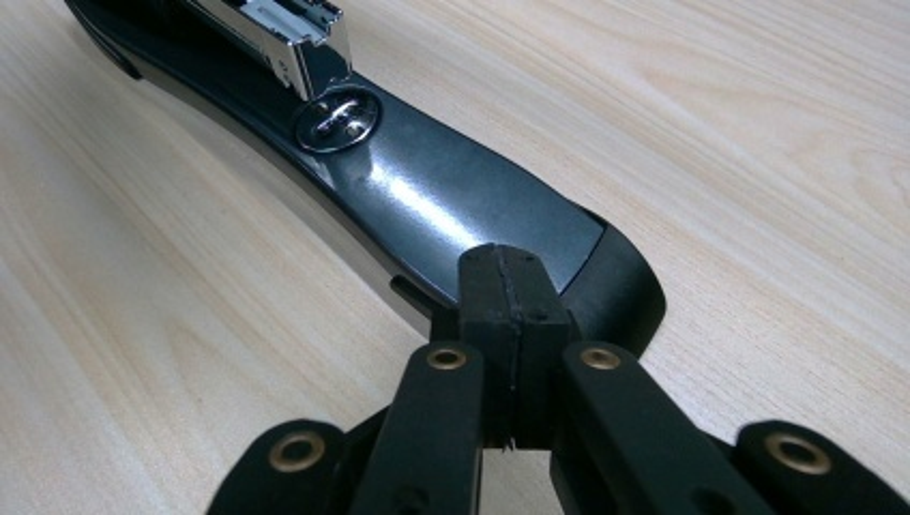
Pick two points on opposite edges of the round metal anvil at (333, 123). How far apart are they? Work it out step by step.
True span ~ 2.7 cm
Edge pixels: (297, 141), (376, 102)
Apparent span = sqrt((376 - 297)**2 + (141 - 102)**2) = 88 px
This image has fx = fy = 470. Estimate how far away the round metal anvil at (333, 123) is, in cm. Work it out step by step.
Depth = focal length * true span / apparent span = 470 * 2.7 / 88 = 14.4 cm
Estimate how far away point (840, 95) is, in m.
0.173
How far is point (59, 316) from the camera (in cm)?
12.6
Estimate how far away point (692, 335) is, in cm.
12.6
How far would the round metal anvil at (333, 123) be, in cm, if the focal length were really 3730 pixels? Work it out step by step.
Depth = focal length * true span / apparent span = 3730 * 2.7 / 88 = 114.4 cm
